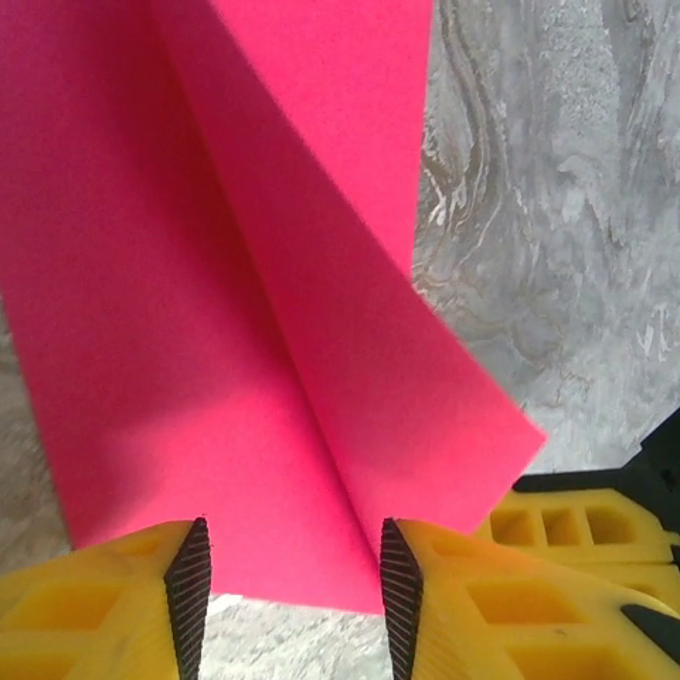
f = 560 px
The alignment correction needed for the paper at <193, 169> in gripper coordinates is 2 cm to the left and 6 cm up.
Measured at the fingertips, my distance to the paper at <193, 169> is 7 cm.
